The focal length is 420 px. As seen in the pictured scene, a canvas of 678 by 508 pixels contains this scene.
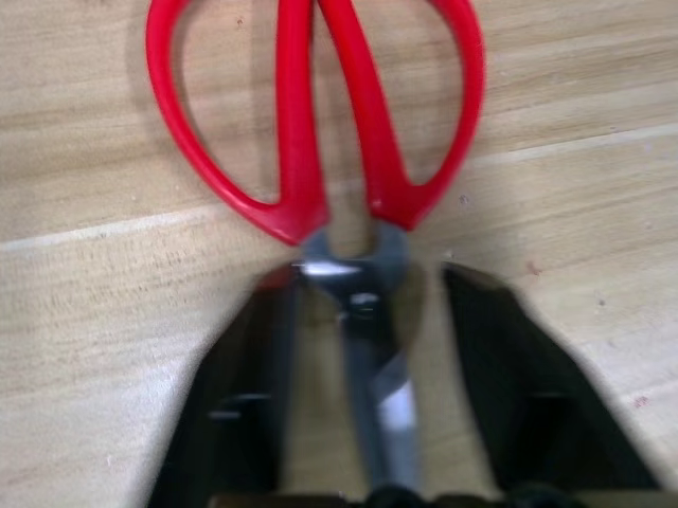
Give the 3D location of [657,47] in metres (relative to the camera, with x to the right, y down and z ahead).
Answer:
(0.101, -0.066, 0.131)

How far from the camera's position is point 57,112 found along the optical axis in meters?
0.109

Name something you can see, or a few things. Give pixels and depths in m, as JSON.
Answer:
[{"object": "red-handled scissors", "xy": [298, 139], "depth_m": 0.106}]

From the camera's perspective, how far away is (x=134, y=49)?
0.112 meters

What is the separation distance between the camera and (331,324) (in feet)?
0.341

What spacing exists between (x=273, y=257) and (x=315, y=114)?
4.1cm

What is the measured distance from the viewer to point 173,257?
0.352ft

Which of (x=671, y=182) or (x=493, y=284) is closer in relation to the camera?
(x=493, y=284)

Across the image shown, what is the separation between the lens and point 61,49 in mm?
109

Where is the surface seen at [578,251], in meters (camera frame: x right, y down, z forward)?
(0.069, -0.001, 0.120)

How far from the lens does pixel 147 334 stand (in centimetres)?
10.4

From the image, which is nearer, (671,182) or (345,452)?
(345,452)

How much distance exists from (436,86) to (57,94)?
103mm

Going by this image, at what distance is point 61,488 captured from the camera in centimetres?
9.7

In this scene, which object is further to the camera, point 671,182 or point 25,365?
point 671,182

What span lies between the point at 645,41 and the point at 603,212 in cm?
5.9

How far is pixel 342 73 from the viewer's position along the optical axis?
0.379 ft

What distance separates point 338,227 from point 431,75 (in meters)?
0.052
